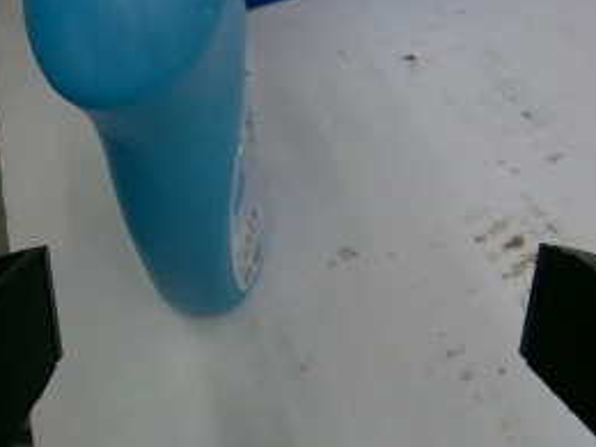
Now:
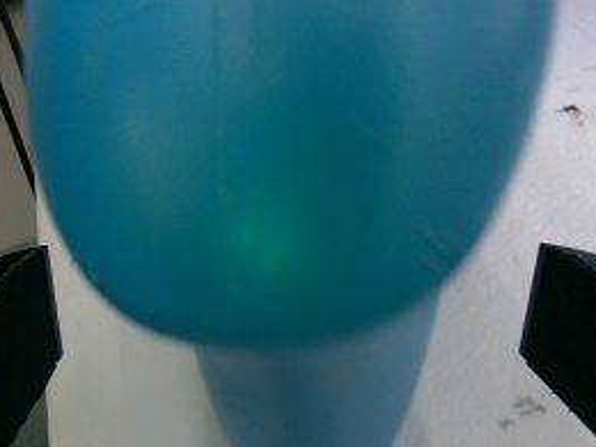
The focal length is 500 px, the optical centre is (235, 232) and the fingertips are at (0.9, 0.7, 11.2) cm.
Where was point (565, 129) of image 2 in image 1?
[403, 72]
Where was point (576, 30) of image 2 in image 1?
out of view
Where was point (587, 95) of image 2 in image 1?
[424, 48]
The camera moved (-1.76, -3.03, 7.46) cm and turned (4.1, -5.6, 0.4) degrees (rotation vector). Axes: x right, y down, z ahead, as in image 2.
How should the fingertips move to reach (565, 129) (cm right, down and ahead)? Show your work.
Same point in image 1: (403, 72)
Lens distortion: small
With the camera's turn undone = (403, 72) rotated by (-4.1, 5.6, -0.4) degrees = (454, 104)
Disparity in x = 454 - 565 = -111 px
Pixels from centre = 454 - 235 = 219 px
Depth = (focal length * move right - pixels from centre * move ahead) / disparity = (500 * (-1.76) - 219 * 7.46) / (-111) = (-880 - 1633.74) / (-111) = -2513.74 / (-111) = 22.6 cm
Right of the camera: about 15.1 cm
Down from the camera: about -4.7 cm
From the fingertips = (right, down, depth) - fingertips = (15.1, -4.7, 22.6) - (0.9, 0.7, 11.2) = (14.2, -5.4, 11.4) cm
If I closed now, would that point be between the fingertips? no
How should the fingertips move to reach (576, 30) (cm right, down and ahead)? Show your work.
Same point in image 1: out of view, so can't triangulate
Depth: about 26.0 cm
Right of the camera: about 18.0 cm
Down from the camera: about -10.6 cm
From the fingertips = (right, down, depth) - fingertips = (18.0, -10.6, 26.0) - (0.9, 0.7, 11.2) = (17.1, -11.3, 14.8) cm
If I closed now, would that point be between the fingertips? no
